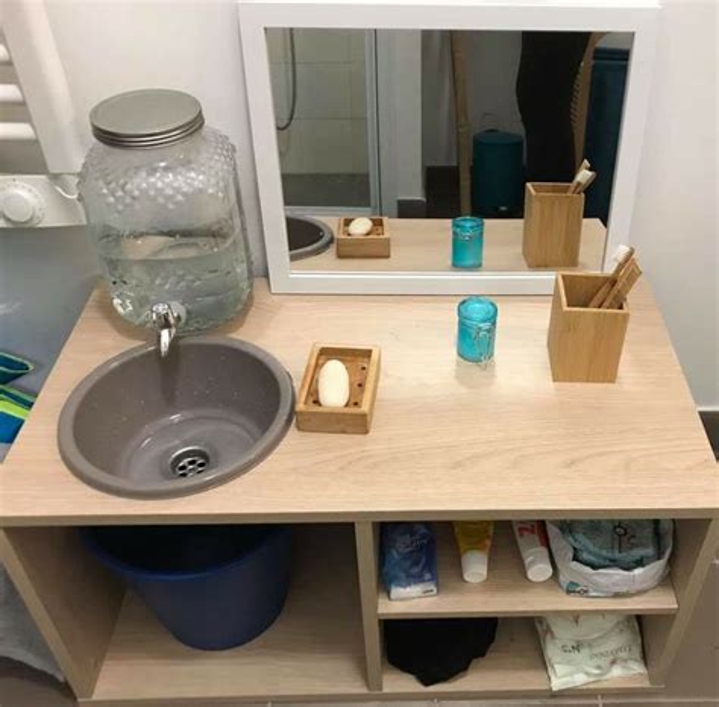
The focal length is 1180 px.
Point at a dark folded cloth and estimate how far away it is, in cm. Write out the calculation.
Pixel: (437, 645)
Opposite edges: (387, 651), (493, 639)
Apparent span = √((493 - 387)² + (651 - 639)²) = 107 px
Actual span ≈ 13.1 cm
Depth = focal length · actual span / apparent span = 1180 · 13.1 / 107 = 144.5 cm
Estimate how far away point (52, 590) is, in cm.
134.9
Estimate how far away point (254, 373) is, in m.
1.372
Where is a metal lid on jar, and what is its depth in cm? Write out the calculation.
Pixel: (146, 117)
Opposite edges: (90, 123), (200, 113)
Apparent span = √((200 - 90)² + (123 - 113)²) = 110 px
Actual span ≈ 12.1 cm
Depth = focal length · actual span / apparent span = 1180 · 12.1 / 110 = 129.8 cm
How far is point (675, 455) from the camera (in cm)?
123.7
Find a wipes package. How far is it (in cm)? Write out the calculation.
Pixel: (590, 648)
Opposite edges: (542, 648), (640, 647)
Apparent span = √((640 - 542)² + (648 - 647)²) = 98 px
Actual span ≈ 12.0 cm
Depth = focal length · actual span / apparent span = 1180 · 12.0 / 98 = 144.5 cm
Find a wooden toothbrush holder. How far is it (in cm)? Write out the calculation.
Pixel: (584, 331)
Opposite edges: (578, 273), (590, 381)
Apparent span = √((590 - 578)² + (381 - 273)²) = 109 px
Actual span ≈ 11.9 cm
Depth = focal length · actual span / apparent span = 1180 · 11.9 / 109 = 128.8 cm
